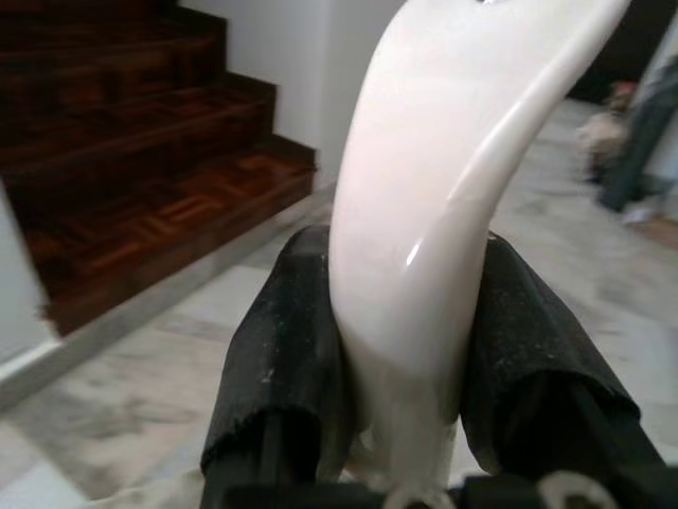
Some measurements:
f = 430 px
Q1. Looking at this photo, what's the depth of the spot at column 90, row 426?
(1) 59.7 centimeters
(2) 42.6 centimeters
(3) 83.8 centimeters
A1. 3

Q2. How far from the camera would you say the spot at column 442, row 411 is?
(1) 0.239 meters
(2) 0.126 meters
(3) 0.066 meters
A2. 3

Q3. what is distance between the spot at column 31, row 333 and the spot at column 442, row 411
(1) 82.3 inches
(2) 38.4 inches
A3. 2

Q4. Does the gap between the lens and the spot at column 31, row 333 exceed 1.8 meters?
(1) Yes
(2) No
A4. 2

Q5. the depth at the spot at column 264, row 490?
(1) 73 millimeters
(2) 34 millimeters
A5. 1

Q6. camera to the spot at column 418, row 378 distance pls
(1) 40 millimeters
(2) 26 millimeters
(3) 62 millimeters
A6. 3

